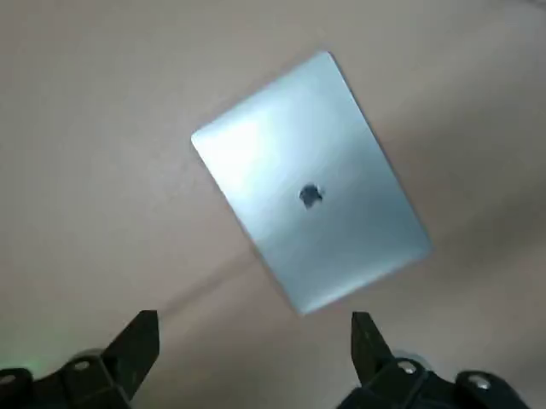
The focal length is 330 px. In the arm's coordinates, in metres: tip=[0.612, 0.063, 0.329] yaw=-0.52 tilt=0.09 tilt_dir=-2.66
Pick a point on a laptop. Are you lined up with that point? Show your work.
Laptop: pixel (312, 184)
Going straight down, the gripper lands at: (283, 198)
Gap right in the image ~ 0.041 m
Gap up in the image ~ 0.020 m
Image right, in the arm's axes = (cos(yaw), sin(yaw)) = (cos(-0.52), sin(-0.52)) = (0.868, -0.497)
Image up, in the arm's axes = (-sin(yaw), cos(yaw)) = (0.497, 0.868)
Move = gap right * image right + gap up * image up = 0.041 * (0.868, -0.497) + 0.020 * (0.497, 0.868) = (0.046, -0.003) m
New position = tip + move = (0.612, 0.063) + (0.046, -0.003) = (0.658, 0.060) m
Distance to move = sqrt(0.046**2 + (-0.003)**2) = 0.046 m
Lined up (within 0.02 m)? 0.046 >= 0.02, so no
